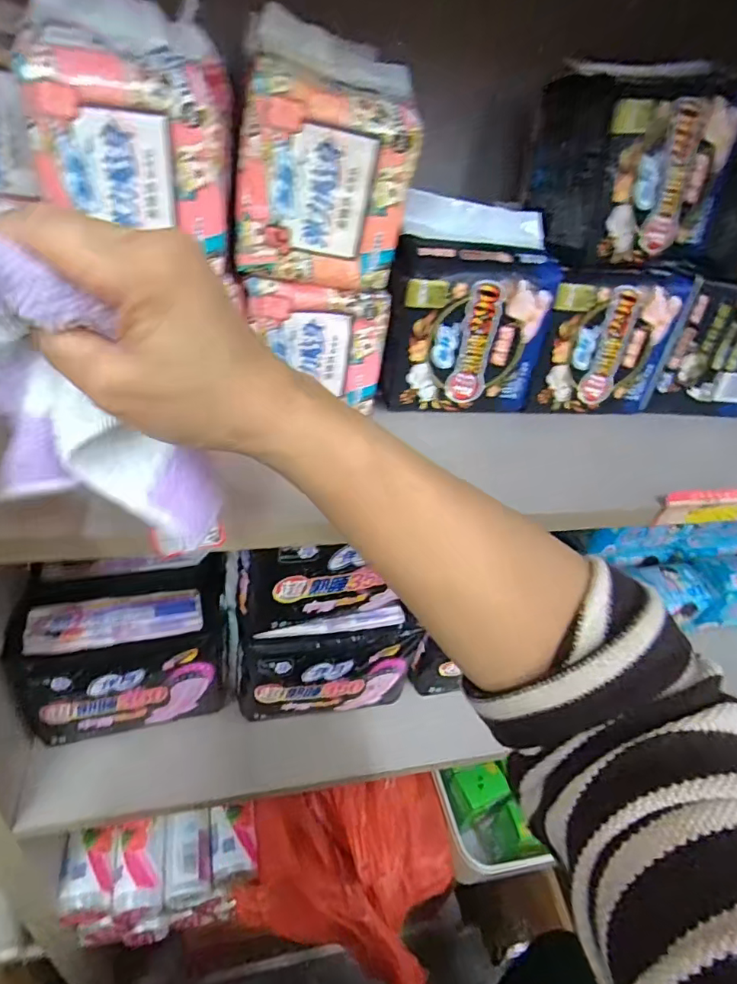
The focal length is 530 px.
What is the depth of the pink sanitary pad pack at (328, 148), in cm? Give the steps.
Endpoints: (282, 5), (264, 278)
True size ≈ 16.4 cm
Apparent size = √((282 - 264)² + (278 - 5)²) = 274 px
Distance = focal length × true size / apparent size = 530 × 16.4 / 274 = 31.7 cm
